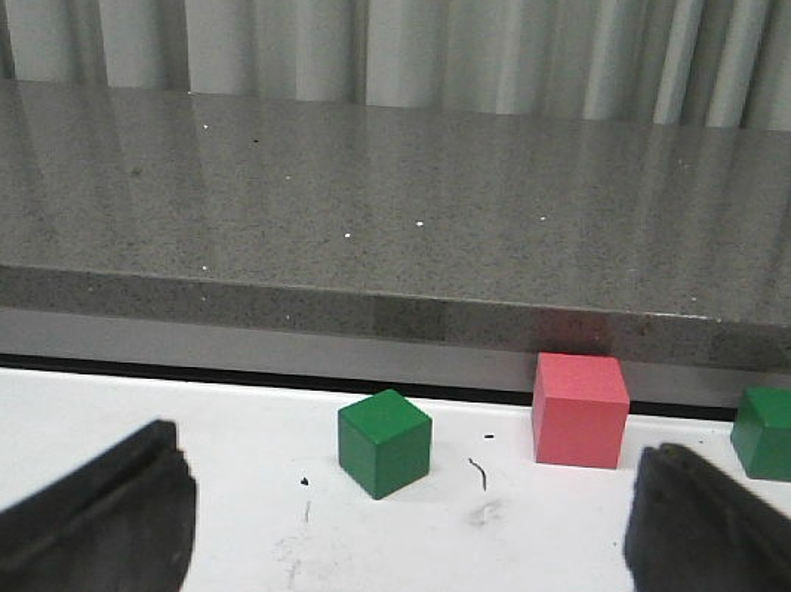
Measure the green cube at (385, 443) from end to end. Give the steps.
Real size ~ 6.5 cm
Endpoints: (364, 400), (406, 484)
Apparent size = sqrt((406 - 364)**2 + (484 - 400)**2) = 94 px
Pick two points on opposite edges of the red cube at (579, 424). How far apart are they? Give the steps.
Real size ~ 8.3 cm
Endpoints: (576, 466), (584, 355)
Apparent size = sqrt((584 - 576)**2 + (466 - 355)**2) = 111 px
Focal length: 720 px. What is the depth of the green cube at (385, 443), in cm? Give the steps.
Depth = focal length * real size / apparent size = 720 * 6.5 / 94 = 49.8 cm
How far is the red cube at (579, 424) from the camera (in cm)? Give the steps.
Depth = focal length * real size / apparent size = 720 * 8.3 / 111 = 53.8 cm
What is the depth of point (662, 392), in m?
0.590
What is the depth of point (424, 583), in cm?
43.8
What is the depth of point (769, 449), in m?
0.521
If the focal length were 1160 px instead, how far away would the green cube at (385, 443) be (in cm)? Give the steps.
Depth = focal length * real size / apparent size = 1160 * 6.5 / 94 = 80.2 cm
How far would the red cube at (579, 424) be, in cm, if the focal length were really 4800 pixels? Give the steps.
Depth = focal length * real size / apparent size = 4800 * 8.3 / 111 = 358.9 cm
